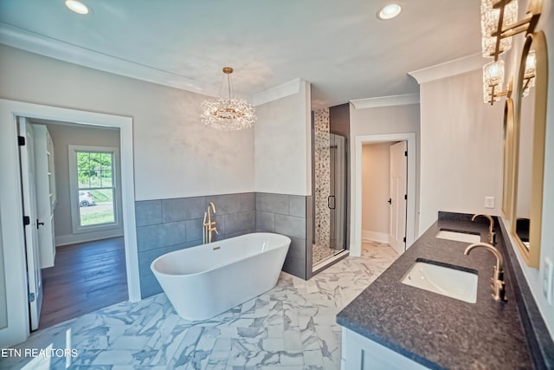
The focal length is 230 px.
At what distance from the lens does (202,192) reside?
323 centimetres

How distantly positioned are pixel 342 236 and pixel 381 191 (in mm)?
1459

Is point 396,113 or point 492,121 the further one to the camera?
point 396,113

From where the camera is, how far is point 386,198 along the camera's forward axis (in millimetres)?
4859

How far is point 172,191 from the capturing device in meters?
2.96

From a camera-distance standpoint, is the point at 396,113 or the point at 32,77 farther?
the point at 396,113

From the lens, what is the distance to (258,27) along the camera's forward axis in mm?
1918

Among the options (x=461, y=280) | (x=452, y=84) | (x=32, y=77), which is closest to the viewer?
(x=461, y=280)

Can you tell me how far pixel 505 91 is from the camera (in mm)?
1701

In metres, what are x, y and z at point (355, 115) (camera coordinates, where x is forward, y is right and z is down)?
(4.04, 1.37, -1.21)

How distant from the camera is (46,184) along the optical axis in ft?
10.6

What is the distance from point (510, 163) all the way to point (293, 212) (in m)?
2.26

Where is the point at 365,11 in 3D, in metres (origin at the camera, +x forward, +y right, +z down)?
(1.74, 0.67, -1.31)

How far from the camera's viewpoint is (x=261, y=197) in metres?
3.73

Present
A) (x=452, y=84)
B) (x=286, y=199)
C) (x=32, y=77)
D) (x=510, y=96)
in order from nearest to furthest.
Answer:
(x=510, y=96), (x=32, y=77), (x=452, y=84), (x=286, y=199)

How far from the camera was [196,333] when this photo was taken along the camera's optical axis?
2162 mm

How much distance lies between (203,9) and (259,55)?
0.76 m

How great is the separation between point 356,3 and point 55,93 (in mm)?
2766

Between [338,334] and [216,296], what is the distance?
1230 millimetres

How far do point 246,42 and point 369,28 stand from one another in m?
1.08

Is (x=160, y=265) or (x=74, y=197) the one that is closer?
(x=160, y=265)

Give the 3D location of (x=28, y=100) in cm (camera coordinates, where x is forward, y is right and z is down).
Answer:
(206, -223, -76)

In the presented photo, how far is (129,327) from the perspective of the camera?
2.25 metres
